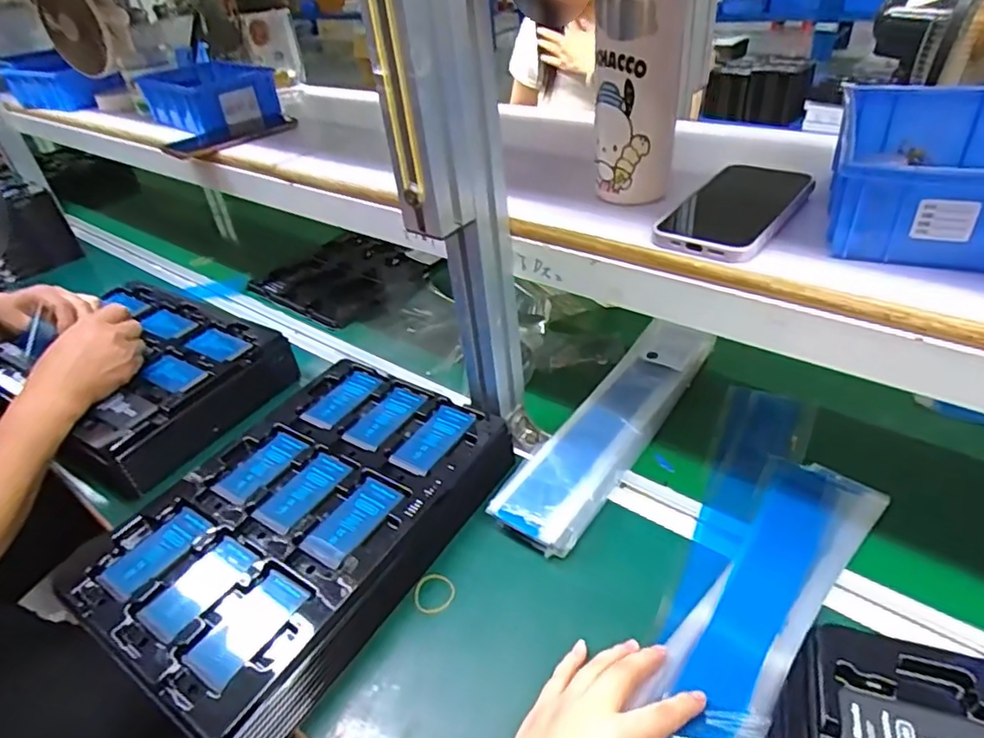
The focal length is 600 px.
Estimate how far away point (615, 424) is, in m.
0.59
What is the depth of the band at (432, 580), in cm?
49.9
